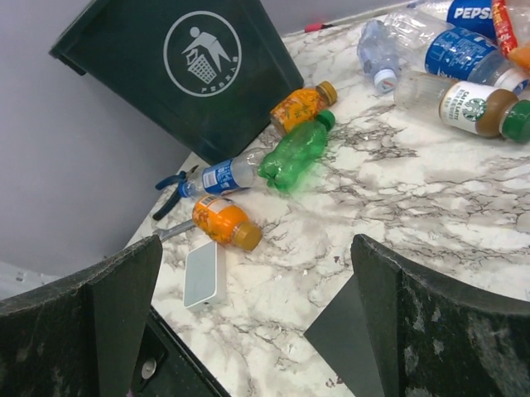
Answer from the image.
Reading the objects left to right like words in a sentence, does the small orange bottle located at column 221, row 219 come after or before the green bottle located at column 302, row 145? before
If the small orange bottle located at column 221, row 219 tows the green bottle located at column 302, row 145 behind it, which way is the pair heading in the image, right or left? left
